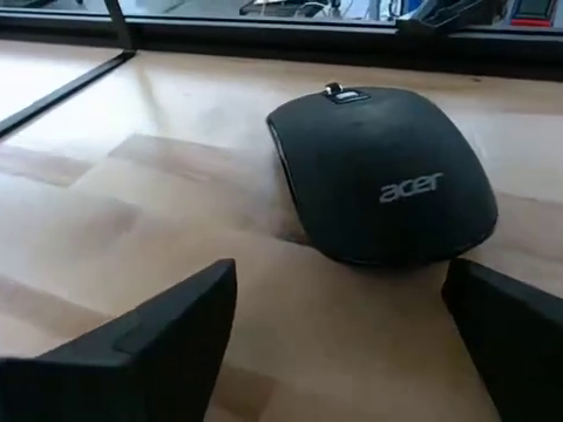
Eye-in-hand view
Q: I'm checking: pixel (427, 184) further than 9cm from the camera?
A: yep
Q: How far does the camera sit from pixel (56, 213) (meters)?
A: Somewhere near 0.173m.
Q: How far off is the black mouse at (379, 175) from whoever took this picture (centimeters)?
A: I'd say 13.0cm.
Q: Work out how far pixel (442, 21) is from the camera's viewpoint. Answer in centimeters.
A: I'd estimate 21.7cm.
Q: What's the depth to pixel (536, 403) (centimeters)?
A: The camera is 6.9cm from pixel (536, 403).
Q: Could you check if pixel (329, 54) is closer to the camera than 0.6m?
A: yep
